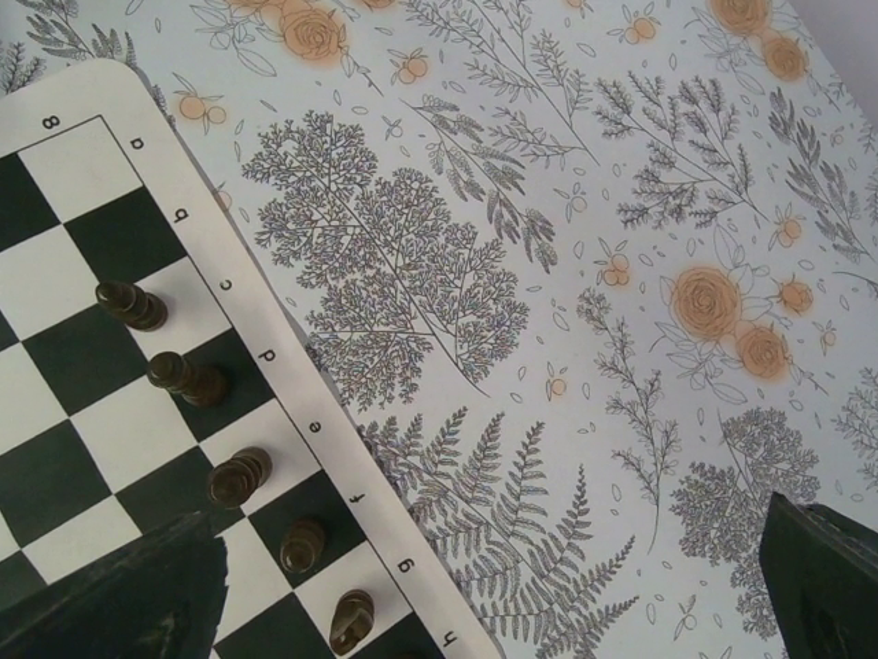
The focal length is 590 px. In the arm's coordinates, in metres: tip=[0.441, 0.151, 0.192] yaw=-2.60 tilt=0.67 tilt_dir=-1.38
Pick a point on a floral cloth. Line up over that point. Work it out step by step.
Floral cloth: pixel (626, 287)
Spot straight below the gripper: (409, 477)
Gap right in the image ~ 0.108 m
Gap up in the image ~ 0.092 m
Image right, in the arm's axes = (cos(yaw), sin(yaw)) = (cos(-2.60), sin(-2.60)) = (-0.857, -0.516)
Image up, in the arm's axes = (-sin(yaw), cos(yaw)) = (0.516, -0.857)
Move = gap right * image right + gap up * image up = 0.108 * (-0.857, -0.516) + 0.092 * (0.516, -0.857) = (-0.045, -0.135) m
Goal = tip + move = (0.441, 0.151) + (-0.045, -0.135) = (0.396, 0.016) m
Length of the move = sqrt((-0.045)**2 + (-0.135)**2) = 0.142 m
Already lined up (within 0.02 m)? 0.142 >= 0.02, so no
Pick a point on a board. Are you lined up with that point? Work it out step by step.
Board: pixel (61, 195)
Spot straight below the gripper: (409, 477)
Gap right in the image ~ -0.152 m
Gap up in the image ~ 0.122 m
Image right, in the arm's axes = (cos(yaw), sin(yaw)) = (cos(-2.60), sin(-2.60)) = (-0.857, -0.516)
Image up, in the arm's axes = (-sin(yaw), cos(yaw)) = (0.516, -0.857)
Move = gap right * image right + gap up * image up = -0.152 * (-0.857, -0.516) + 0.122 * (0.516, -0.857) = (0.193, -0.026) m
Goal = tip + move = (0.441, 0.151) + (0.193, -0.026) = (0.634, 0.125) m
Length of the move = sqrt(0.193**2 + (-0.026)**2) = 0.195 m
Lined up (within 0.02 m)? 0.195 >= 0.02, so no
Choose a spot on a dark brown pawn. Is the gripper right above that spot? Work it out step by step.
Dark brown pawn: pixel (242, 472)
Spot straight below the gripper: (409, 477)
Gap right in the image ~ -0.063 m
Gap up in the image ~ 0.005 m
Image right, in the arm's axes = (cos(yaw), sin(yaw)) = (cos(-2.60), sin(-2.60)) = (-0.857, -0.516)
Image up, in the arm's axes = (-sin(yaw), cos(yaw)) = (0.516, -0.857)
Move = gap right * image right + gap up * image up = -0.063 * (-0.857, -0.516) + 0.005 * (0.516, -0.857) = (0.057, 0.028) m
Goal = tip + move = (0.441, 0.151) + (0.057, 0.028) = (0.498, 0.179) m
Length of the move = sqrt(0.057**2 + 0.028**2) = 0.064 m
Lined up (within 0.02 m)? 0.064 >= 0.02, so no
